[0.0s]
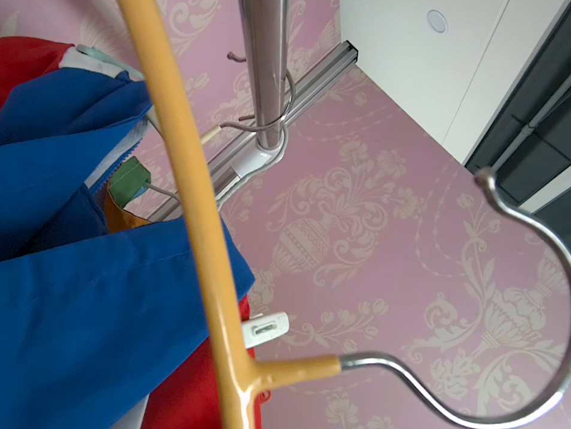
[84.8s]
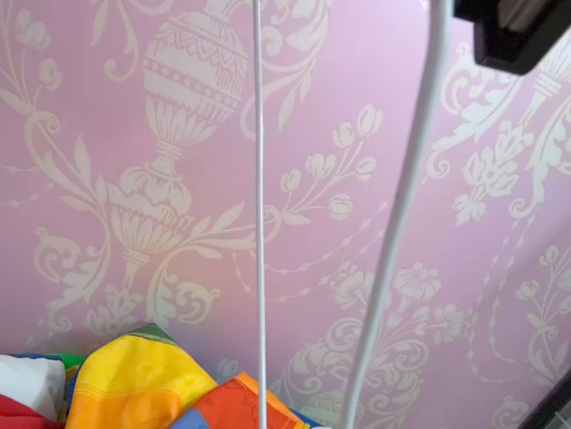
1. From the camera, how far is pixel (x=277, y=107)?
It's 34.9 cm away.
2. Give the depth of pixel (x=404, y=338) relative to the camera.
Pixel (x=404, y=338) sits about 45.9 cm away.
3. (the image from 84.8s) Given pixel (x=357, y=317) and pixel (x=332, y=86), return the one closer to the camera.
Going with pixel (x=332, y=86).
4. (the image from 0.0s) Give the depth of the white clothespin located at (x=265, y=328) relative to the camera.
23.6 cm or so.
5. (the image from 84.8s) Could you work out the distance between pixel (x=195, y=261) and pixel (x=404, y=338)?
Roughly 24.7 cm.
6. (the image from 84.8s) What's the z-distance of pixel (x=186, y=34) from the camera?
Roughly 31.7 cm from the viewpoint.
